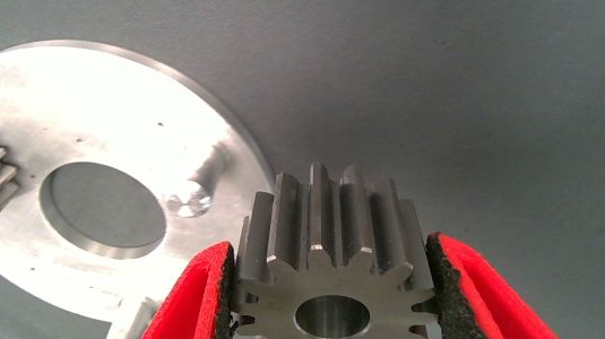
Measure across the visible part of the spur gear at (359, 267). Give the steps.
Physical span ≈ 3.7 cm
Opposite edges: (238, 260), (429, 272)
Span in pixels = sqrt((429 - 238)^2 + (272 - 260)^2) = 191 px
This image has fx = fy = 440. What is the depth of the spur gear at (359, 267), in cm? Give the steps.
Distance from the camera = focal length * physical span / span in pixels = 440 * 3.7 / 191 = 8.5 cm
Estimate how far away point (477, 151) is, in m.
0.150
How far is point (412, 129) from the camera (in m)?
0.147
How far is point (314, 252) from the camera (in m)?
0.077
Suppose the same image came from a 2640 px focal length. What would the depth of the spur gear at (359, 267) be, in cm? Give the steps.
Distance from the camera = focal length * physical span / span in pixels = 2640 * 3.7 / 191 = 51.1 cm
